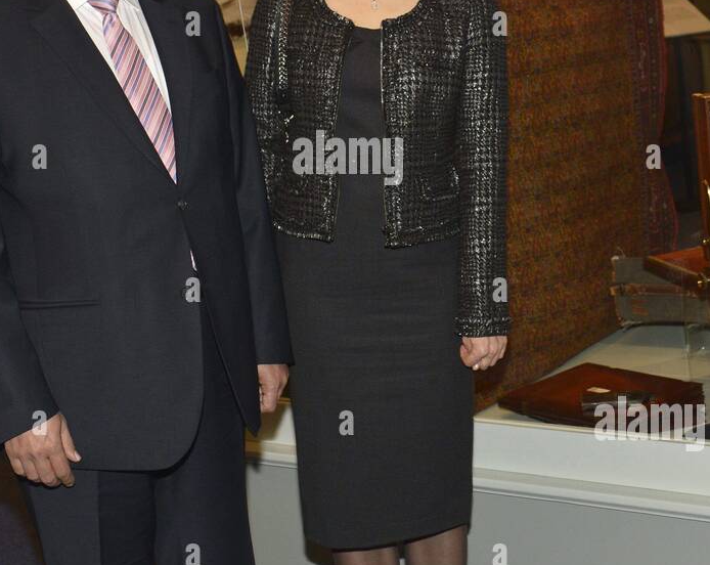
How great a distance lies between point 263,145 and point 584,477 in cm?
130

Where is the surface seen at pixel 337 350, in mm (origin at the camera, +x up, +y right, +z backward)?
(-154, -41, -3125)

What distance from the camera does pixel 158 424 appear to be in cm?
274

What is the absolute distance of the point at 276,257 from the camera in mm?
3069

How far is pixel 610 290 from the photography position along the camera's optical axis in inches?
158

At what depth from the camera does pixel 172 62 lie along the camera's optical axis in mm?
2792

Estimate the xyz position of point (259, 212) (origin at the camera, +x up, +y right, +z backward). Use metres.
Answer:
(0.15, -0.21, -3.01)

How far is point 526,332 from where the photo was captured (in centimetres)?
402

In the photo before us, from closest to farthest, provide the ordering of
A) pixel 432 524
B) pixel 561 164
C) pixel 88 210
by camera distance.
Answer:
pixel 88 210 < pixel 432 524 < pixel 561 164

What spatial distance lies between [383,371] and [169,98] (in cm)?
81

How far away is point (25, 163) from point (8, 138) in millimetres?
57

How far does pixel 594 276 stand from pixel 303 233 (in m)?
1.26

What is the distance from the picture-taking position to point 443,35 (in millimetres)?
2987

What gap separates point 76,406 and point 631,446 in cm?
158

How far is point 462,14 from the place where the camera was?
3010mm

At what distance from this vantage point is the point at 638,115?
3.94 meters

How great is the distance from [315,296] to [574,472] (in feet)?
3.38

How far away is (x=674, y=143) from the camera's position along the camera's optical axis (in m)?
3.78

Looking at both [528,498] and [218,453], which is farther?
[528,498]

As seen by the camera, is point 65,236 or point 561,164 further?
point 561,164

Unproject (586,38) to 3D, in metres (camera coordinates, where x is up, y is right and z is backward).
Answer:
(0.72, 0.69, -4.01)

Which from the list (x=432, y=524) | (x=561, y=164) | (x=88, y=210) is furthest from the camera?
(x=561, y=164)

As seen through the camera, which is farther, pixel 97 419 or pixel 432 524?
pixel 432 524
